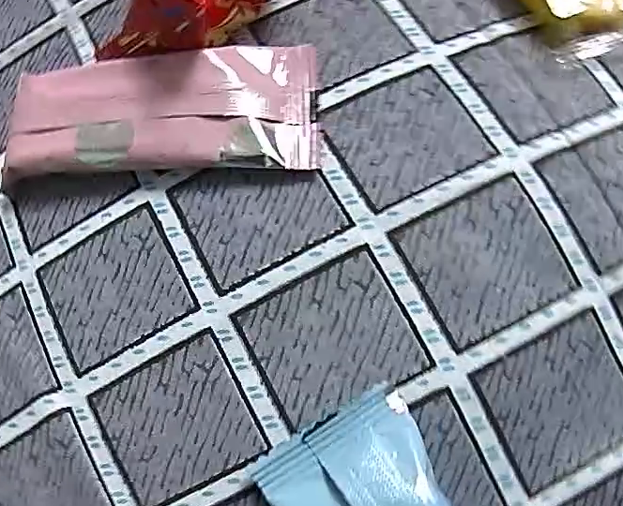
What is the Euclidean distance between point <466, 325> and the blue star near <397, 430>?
I don't see any blue star in this image.

Give a pixel on a grey checked cloth, and its distance along the optical axis in mm.
<280, 258>, 124 millimeters

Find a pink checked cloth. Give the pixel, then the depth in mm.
This photo doesn't show any pink checked cloth.

What depth would a depth sensor at the camera report for the pink packet near <167, 122>?
I'd say 130 millimeters.

